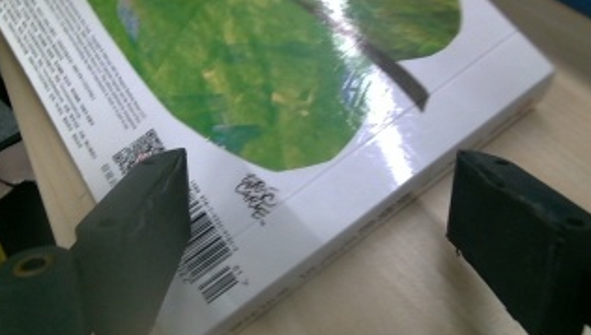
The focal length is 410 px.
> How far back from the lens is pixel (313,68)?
Roughly 4.6 inches.
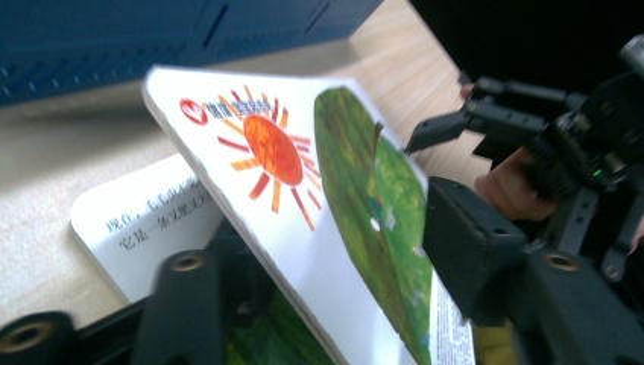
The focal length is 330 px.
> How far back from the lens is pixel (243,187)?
Roughly 2.9 inches.
